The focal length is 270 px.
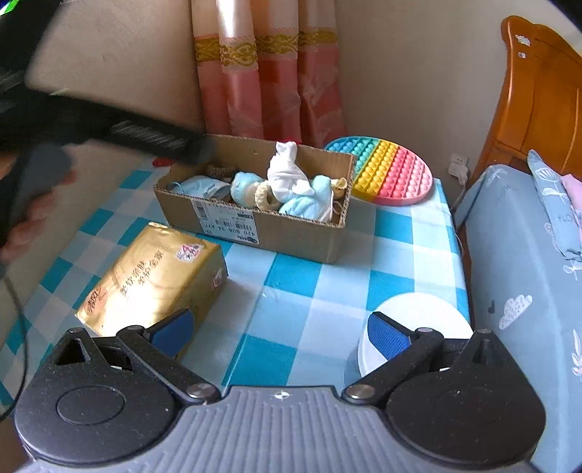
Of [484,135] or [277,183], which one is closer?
[277,183]

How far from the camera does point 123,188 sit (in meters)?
0.416

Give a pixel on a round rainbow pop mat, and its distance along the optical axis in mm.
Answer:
(389, 171), 409 mm

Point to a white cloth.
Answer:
[285,171]

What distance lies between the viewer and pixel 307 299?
0.273m

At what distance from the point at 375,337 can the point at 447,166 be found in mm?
1186

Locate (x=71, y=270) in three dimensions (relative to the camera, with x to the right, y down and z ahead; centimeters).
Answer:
(-29.9, 3.0, 29.8)

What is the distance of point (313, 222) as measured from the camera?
0.842 ft

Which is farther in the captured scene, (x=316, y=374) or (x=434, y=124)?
(x=434, y=124)

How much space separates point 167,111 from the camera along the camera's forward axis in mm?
496

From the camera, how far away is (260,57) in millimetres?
484

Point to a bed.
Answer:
(516, 255)

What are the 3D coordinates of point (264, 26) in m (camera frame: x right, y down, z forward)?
(-0.037, -0.465, 0.421)

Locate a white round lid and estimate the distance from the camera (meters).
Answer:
(418,320), 0.178 meters

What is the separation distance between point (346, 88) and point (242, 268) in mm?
940

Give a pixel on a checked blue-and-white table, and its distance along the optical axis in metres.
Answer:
(291, 277), 0.292 metres

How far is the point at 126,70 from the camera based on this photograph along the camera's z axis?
1.123 feet

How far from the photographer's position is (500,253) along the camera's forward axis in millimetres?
605

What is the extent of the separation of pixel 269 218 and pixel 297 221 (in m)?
0.029

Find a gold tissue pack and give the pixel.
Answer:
[152,277]

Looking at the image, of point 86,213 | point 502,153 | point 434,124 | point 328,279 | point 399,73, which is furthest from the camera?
point 434,124

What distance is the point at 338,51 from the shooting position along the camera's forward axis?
77.8cm

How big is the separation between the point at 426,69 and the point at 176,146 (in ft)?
3.470
